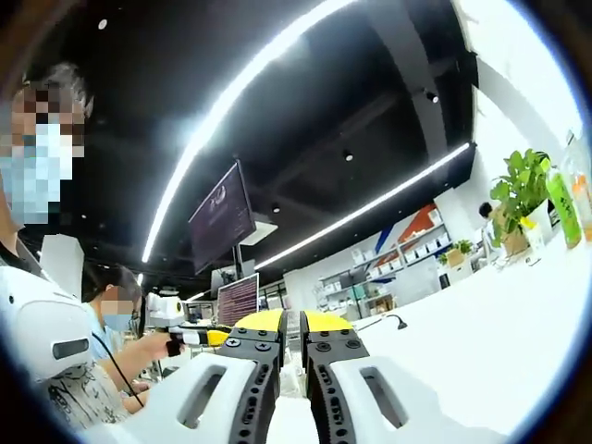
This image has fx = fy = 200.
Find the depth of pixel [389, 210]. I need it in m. 4.43
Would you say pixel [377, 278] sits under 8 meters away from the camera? yes
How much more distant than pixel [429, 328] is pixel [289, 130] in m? 1.80
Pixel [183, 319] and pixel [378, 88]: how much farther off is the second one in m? 1.44
